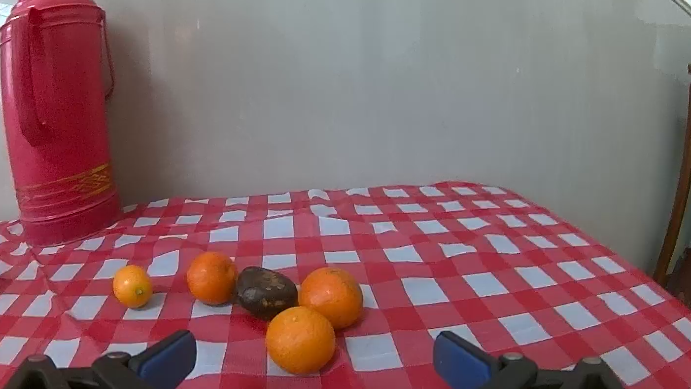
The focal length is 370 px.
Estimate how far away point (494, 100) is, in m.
0.506
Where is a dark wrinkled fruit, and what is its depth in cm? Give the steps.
Location: (266, 291)
Edges: (258, 318), (273, 270)
Span in pixels = √((273 − 258)² + (318 − 270)²) = 50 px
Physical span ≈ 3.6 cm
Distance from the camera = focal length × physical span / span in pixels = 370 × 3.6 / 50 = 26.6 cm
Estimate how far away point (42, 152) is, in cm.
32.5
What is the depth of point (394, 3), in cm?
43.7
